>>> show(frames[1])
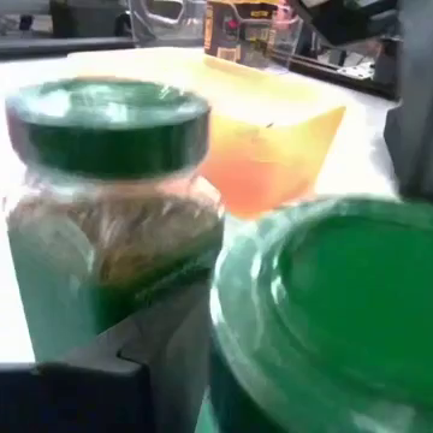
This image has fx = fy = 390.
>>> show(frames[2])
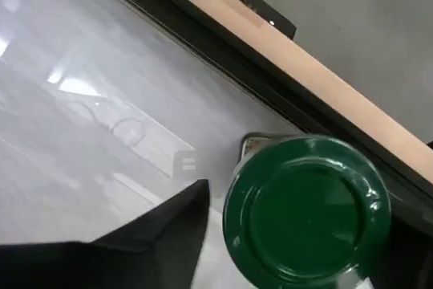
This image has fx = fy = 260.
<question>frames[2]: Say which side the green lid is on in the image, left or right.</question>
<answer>Right</answer>
